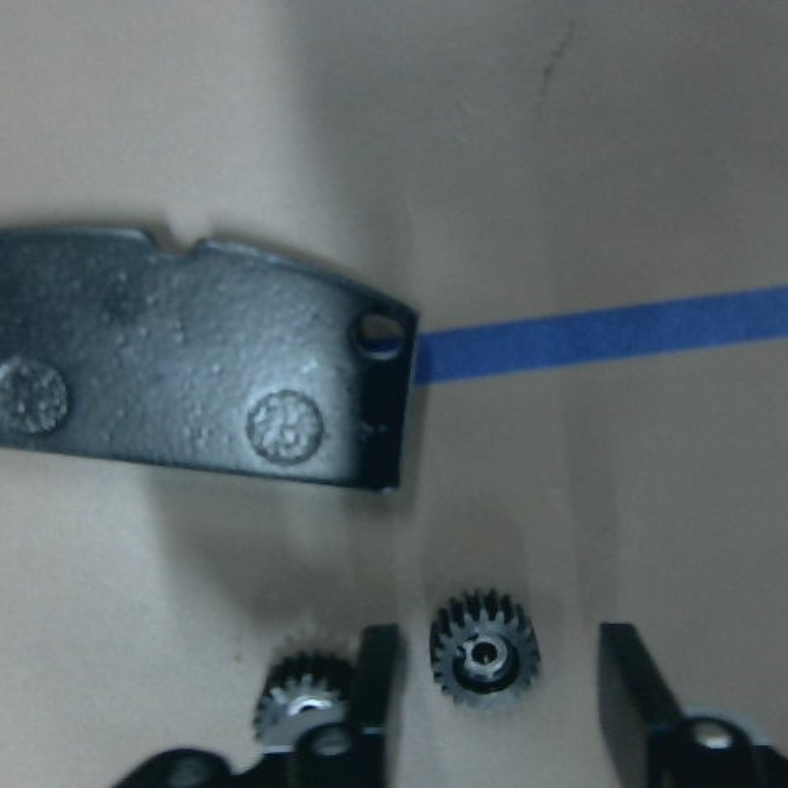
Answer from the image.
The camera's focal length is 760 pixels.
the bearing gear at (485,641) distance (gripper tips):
0.012 m
